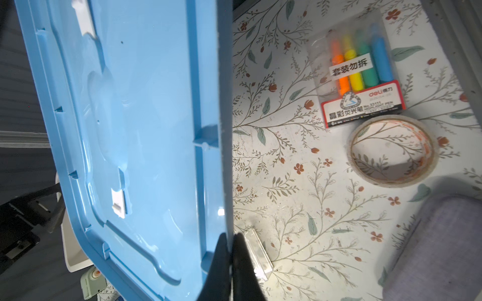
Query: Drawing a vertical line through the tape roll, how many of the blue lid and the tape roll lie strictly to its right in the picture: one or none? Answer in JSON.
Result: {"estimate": "none"}
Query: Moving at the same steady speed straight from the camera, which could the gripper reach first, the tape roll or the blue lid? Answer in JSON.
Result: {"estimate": "the blue lid"}
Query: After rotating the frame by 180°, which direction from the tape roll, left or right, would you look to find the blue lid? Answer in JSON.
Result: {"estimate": "right"}
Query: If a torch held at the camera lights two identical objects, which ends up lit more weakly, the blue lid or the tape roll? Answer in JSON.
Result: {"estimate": "the tape roll"}
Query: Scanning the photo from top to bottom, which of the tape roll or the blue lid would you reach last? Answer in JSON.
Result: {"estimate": "the tape roll"}
